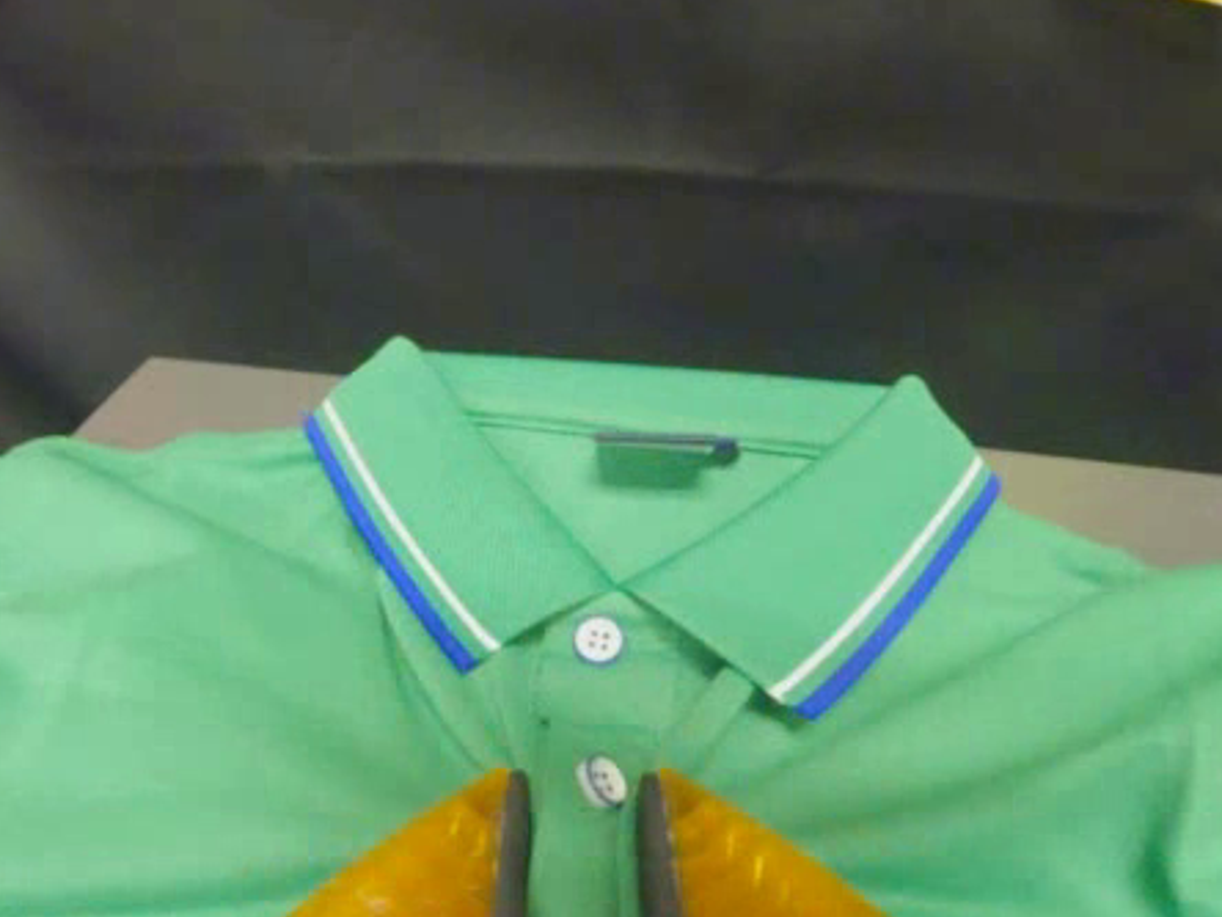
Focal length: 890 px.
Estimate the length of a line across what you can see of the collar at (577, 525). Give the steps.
True size ≈ 12.2 cm
Edge pixels: (344, 508), (956, 555)
Size in pixels = √((956 - 344)² + (555 - 508)²) = 614 px
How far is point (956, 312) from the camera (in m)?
0.53
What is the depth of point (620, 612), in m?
0.16
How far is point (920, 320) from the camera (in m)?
0.54
